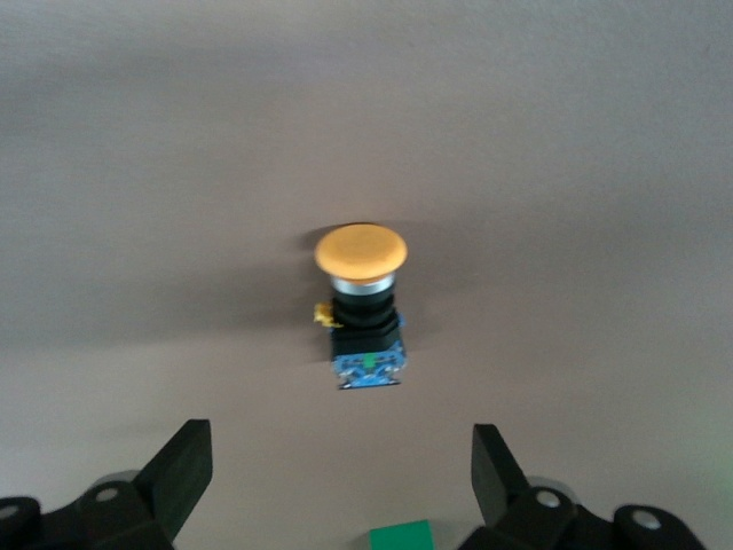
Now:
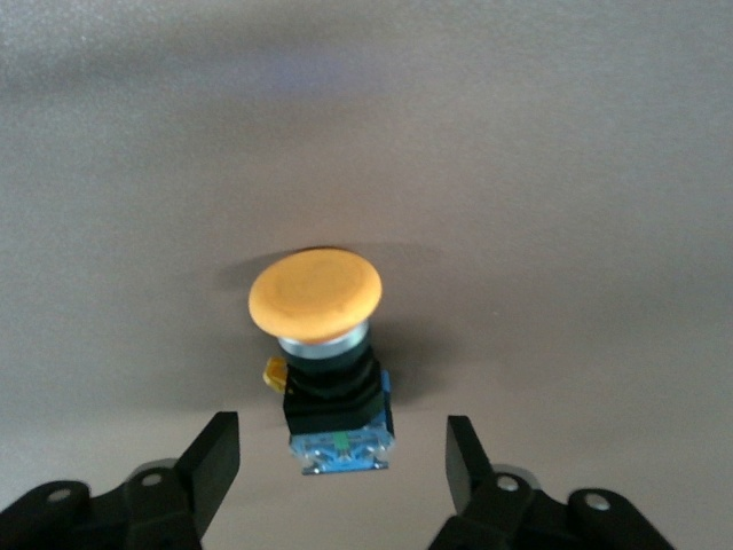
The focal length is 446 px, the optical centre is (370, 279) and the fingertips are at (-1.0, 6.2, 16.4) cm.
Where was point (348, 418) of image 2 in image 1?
[377, 343]
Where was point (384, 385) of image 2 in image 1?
[400, 322]
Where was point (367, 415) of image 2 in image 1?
[389, 341]
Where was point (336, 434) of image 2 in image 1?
[366, 355]
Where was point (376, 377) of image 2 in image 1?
[395, 316]
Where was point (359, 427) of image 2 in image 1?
[383, 350]
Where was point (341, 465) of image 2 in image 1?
[367, 382]
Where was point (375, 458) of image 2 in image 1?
[391, 377]
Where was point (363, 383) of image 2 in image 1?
[389, 317]
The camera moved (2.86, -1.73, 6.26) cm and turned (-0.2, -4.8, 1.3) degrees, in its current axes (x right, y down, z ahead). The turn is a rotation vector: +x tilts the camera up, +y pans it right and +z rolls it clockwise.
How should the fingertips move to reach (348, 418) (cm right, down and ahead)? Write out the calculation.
Match in image 1: (377, 343)
Lens distortion: small
Without the rotation = (377, 343) rotated by (0.2, 4.8, -1.3) degrees = (416, 341)
Disparity in y = 341 − 418 = -77 px
Pixels from centre = 341 − 279 = 62 px
Depth = (focal length × move down − pixels from centre × move ahead) / disparity = (446 × (-1.73) − 62 × 6.26) / (-77) = (-771.58 − 388.12) / (-77) = -1159.7 / (-77) = 15.1 cm
Right of the camera = (x − centre x) × depth / focal length = (348 − 370) × 15.1 / 446 = -0.7 cm
Down from the camera = (y − centre y) × depth / focal length = (418 − 279) × 15.1 / 446 = 4.7 cm
From the fingertips = (right, down, depth) − fingertips = (-0.7, 4.7, 15.1) − (-1.0, 6.2, 16.4) = (0.3, -1.5, -1.3) cm
Between the fingers? maybe
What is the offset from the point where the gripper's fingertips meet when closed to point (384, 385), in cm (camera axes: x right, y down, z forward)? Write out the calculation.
Match in image 1: (400, 322)
Lens distortion: small
Without the rotation = (400, 322) rotated by (0.2, 4.8, -1.3) degrees = (439, 320)
Disparity in y = 320 − 385 = -65 px
Pixels from centre = 320 − 279 = 41 px
Depth = (focal length × move down − pixels from centre × move ahead) / disparity = (446 × (-1.73) − 41 × 6.26) / (-65) = (-771.58 − 256.66) / (-65) = -1028.24 / (-65) = 15.8 cm
Right of the camera = (x − centre x) × depth / focal length = (384 − 370) × 15.8 / 446 = 0.5 cm
Down from the camera = (y − centre y) × depth / focal length = (385 − 279) × 15.8 / 446 = 3.8 cm
From the fingertips = (right, down, depth) − fingertips = (0.5, 3.8, 15.8) − (-1.0, 6.2, 16.4) = (1.5, -2.4, -0.6) cm
Between the fingers? no
